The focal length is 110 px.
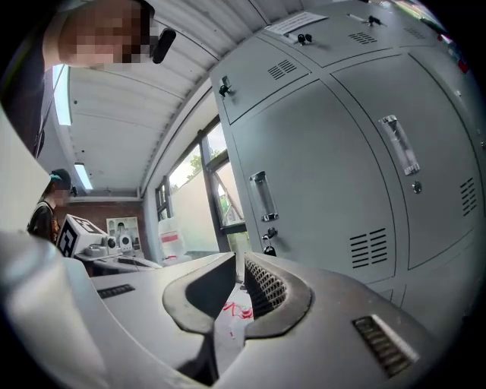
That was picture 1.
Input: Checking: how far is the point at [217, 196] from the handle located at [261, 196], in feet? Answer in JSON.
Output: {"value_ft": 4.2}
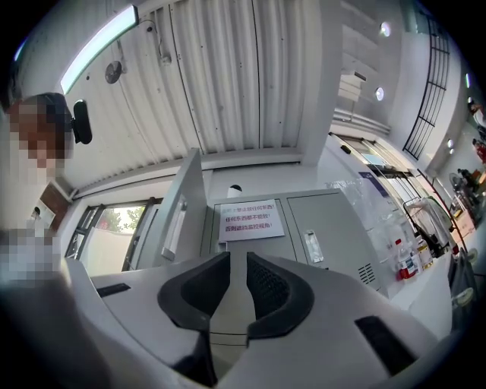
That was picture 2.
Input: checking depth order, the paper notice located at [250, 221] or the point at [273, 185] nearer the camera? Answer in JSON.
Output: {"value": "paper notice located at [250, 221]"}
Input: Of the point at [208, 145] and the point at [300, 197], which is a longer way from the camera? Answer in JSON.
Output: {"value": "point at [208, 145]"}
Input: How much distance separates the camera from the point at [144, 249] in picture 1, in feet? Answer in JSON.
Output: {"value_ft": 10.1}
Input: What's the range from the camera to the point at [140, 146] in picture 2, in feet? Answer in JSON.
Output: {"value_ft": 3.9}
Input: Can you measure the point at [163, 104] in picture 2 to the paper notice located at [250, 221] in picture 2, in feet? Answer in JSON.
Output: {"value_ft": 4.8}
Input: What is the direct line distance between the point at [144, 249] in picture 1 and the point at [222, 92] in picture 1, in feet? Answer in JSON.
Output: {"value_ft": 16.0}
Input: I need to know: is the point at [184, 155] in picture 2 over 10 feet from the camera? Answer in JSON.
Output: {"value": false}
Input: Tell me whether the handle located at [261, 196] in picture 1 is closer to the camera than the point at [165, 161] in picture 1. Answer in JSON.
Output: {"value": true}
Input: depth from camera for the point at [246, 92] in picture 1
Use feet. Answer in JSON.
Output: {"value_ft": 0.9}
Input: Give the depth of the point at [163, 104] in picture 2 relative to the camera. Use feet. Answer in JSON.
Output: {"value_ft": 2.9}
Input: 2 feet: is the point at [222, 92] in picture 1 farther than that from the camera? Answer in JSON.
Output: {"value": false}
